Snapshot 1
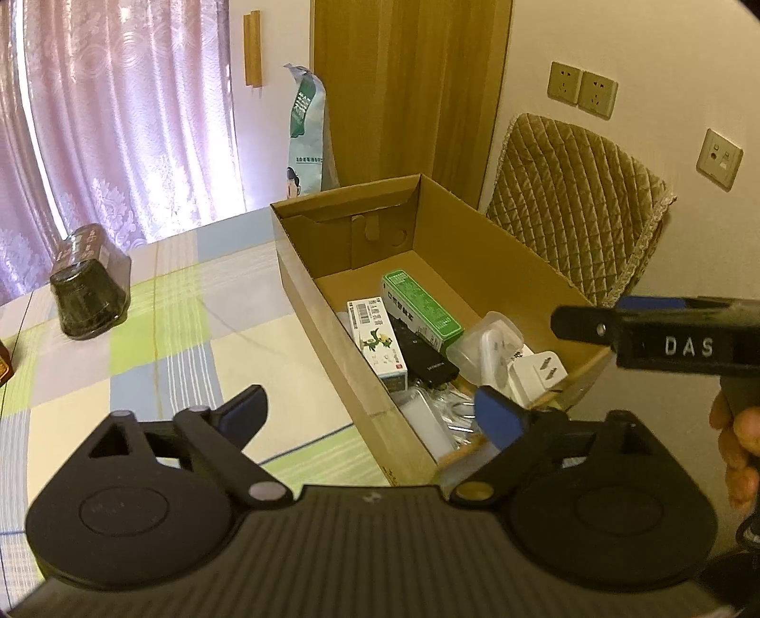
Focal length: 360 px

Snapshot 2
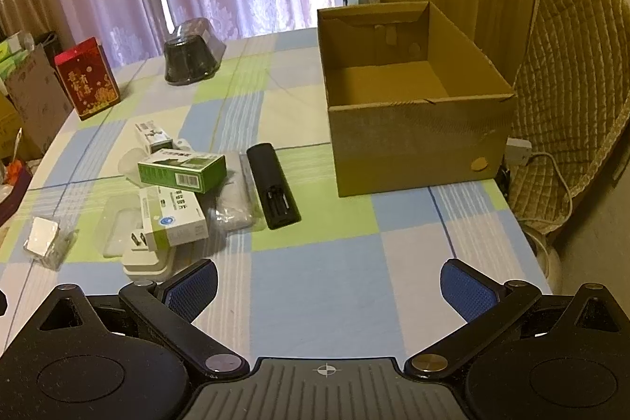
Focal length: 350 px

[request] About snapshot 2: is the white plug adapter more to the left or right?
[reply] Left.
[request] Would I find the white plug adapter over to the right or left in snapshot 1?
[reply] Right.
